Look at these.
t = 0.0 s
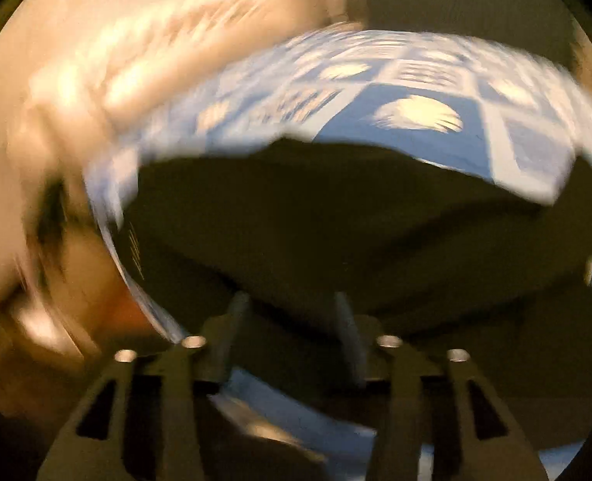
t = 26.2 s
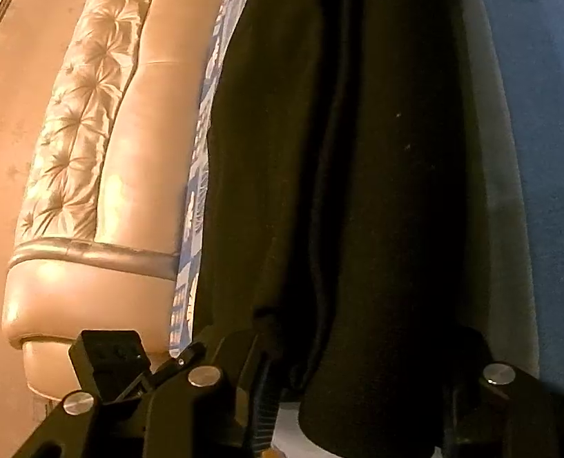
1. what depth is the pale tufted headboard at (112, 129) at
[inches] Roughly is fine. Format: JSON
{"result_in": 49}
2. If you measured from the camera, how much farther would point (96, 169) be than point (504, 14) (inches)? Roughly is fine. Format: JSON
{"result_in": 44}
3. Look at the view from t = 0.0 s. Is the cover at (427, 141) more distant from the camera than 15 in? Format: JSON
{"result": false}
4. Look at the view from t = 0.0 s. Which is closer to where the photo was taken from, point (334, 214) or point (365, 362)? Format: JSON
{"result": "point (365, 362)"}
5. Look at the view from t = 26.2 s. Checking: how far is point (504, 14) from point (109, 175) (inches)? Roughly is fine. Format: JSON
{"result_in": 49}
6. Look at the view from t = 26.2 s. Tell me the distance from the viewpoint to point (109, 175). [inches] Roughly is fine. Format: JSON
{"result_in": 47}
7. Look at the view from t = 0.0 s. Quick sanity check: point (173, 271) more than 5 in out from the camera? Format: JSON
{"result": true}
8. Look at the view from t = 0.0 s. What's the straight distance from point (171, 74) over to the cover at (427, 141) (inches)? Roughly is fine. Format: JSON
{"result_in": 45}
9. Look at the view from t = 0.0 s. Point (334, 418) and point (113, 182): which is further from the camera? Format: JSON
{"result": "point (113, 182)"}
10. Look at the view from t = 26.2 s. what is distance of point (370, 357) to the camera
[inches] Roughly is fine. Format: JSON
{"result_in": 3}
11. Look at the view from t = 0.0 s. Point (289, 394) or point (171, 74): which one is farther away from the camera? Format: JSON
{"result": "point (171, 74)"}
